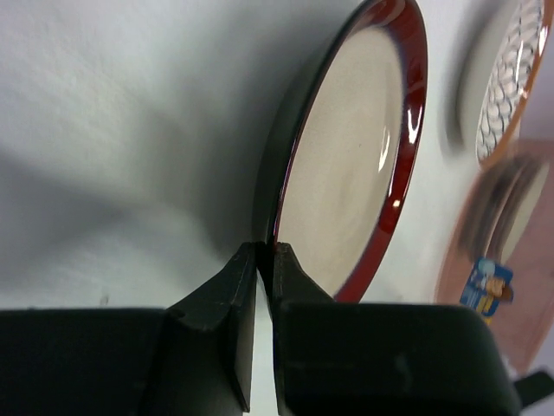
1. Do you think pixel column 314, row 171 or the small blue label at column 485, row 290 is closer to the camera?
pixel column 314, row 171
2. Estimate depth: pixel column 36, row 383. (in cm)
about 3 centimeters
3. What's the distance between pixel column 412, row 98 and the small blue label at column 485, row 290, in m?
about 0.40 meters
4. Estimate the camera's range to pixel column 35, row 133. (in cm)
about 11 centimeters
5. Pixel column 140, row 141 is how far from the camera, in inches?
about 5 inches
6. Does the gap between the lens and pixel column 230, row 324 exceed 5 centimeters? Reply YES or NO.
YES
